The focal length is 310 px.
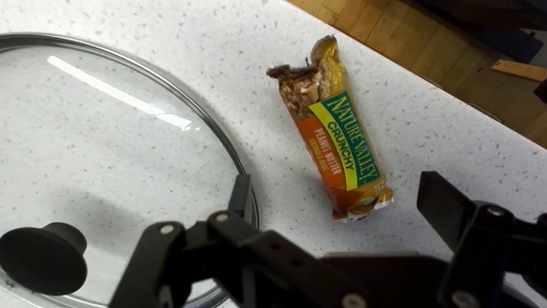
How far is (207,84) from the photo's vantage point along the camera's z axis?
0.704 feet

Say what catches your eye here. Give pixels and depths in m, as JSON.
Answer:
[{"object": "black knob", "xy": [42, 261], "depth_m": 0.202}, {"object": "bar", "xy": [337, 141], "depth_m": 0.196}]

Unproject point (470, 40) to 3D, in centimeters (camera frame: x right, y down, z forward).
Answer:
(59.9, -34.0, 96.5)

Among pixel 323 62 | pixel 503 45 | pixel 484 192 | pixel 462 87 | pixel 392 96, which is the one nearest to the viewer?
pixel 323 62

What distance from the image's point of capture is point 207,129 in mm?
229

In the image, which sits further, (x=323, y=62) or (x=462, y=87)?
(x=462, y=87)

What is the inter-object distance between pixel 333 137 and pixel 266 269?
0.406ft

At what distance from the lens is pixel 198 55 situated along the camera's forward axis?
20.7cm

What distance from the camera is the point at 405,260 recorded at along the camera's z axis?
0.092m

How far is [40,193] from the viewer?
0.266 m

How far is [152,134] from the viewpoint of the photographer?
234 millimetres

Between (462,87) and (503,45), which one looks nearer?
(503,45)

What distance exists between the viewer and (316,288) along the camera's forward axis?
7.3 cm

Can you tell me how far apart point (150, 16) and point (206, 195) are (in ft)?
0.445

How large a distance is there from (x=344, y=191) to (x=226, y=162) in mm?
91

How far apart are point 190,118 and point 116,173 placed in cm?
8.2

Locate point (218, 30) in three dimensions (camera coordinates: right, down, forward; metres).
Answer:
(-0.037, -0.077, 0.199)

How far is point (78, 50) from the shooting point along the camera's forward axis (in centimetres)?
21.0
